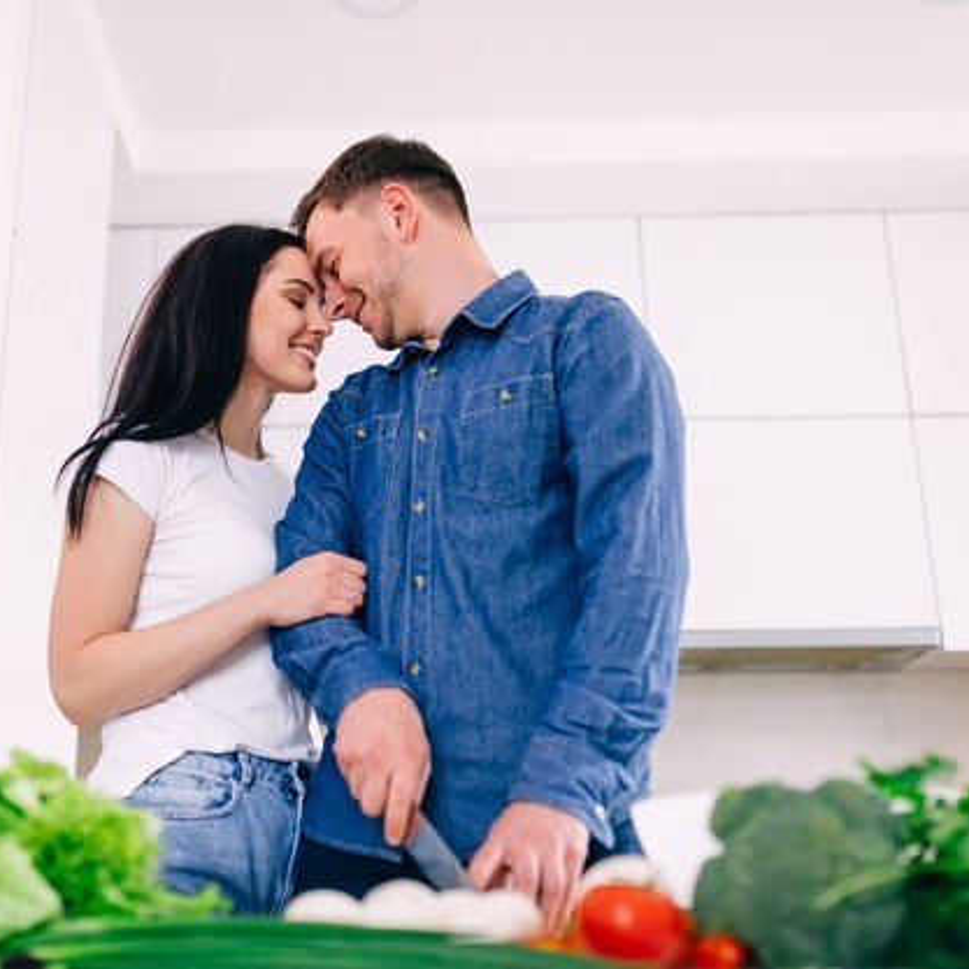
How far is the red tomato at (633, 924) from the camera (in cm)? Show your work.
Endpoints: (573, 916), (692, 933)
Actual size ≈ 5.3 cm
Size in pixels = sqrt((692 - 573)^2 + (933 - 916)^2) = 120 px
Focal length ≈ 1280 px
Depth = focal length * actual size / size in pixels = 1280 * 5.3 / 120 = 56.5 cm
